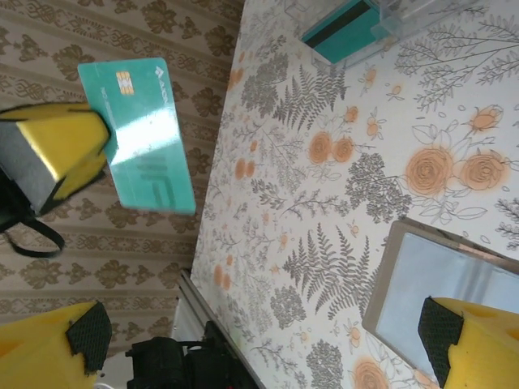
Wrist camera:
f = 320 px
(1) For the fingertips to meet the teal card @ (x=339, y=31), what sideways, vertical and forward/back shift is required (cm)? Just the number. Positive means right and up and forward.
Solution: (8, 9, 30)
(2) How much space is there between your fingertips and the card holder @ (x=434, y=271) (cm)? Just the number.
Solution: 19
